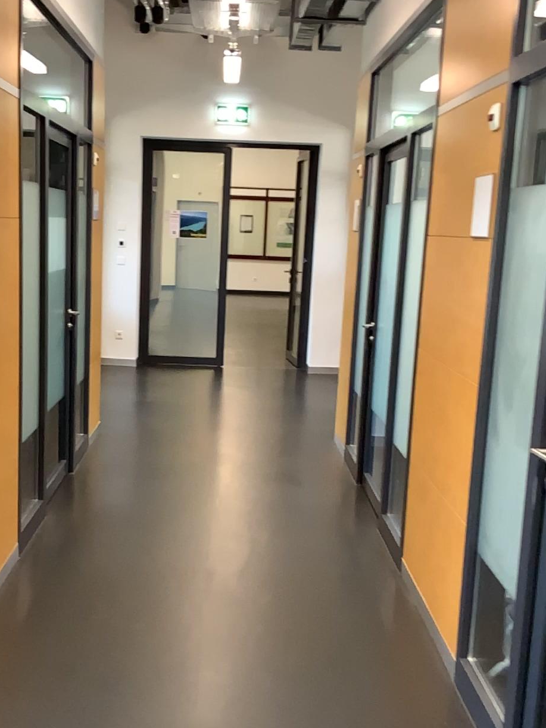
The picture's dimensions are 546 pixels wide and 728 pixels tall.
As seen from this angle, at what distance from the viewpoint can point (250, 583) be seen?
4165 mm

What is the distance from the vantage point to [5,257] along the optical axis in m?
3.72

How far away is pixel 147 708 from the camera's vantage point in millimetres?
3065

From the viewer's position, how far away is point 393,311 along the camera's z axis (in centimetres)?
494

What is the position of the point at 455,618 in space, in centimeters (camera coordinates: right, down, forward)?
(66, 93, 346)

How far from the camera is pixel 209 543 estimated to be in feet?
15.2

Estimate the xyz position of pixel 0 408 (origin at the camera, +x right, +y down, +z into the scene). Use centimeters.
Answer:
(-111, 18, 382)

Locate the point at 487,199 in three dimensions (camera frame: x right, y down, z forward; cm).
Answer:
(77, -60, 348)

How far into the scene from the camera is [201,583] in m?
4.14

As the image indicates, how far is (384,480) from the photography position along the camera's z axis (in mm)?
5012

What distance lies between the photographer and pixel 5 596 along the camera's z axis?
12.6 ft

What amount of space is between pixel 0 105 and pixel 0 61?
0.16m

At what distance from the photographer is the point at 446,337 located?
370cm
